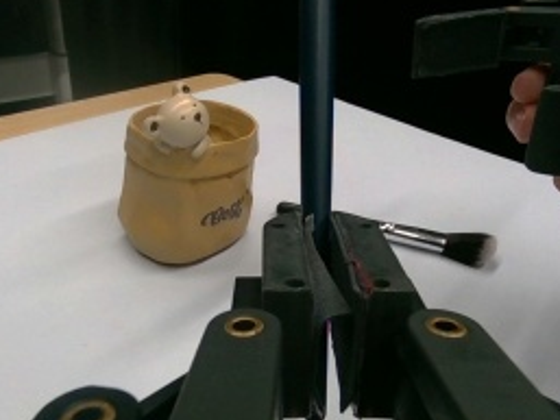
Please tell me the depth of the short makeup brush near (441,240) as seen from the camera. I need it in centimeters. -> 32.5 cm.
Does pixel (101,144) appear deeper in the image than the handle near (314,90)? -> Yes.
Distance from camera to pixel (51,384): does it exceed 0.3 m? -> No.
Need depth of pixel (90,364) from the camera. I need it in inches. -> 8.5 in.
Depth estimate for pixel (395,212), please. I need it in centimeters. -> 37.2 cm.
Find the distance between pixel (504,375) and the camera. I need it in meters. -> 0.061 m.
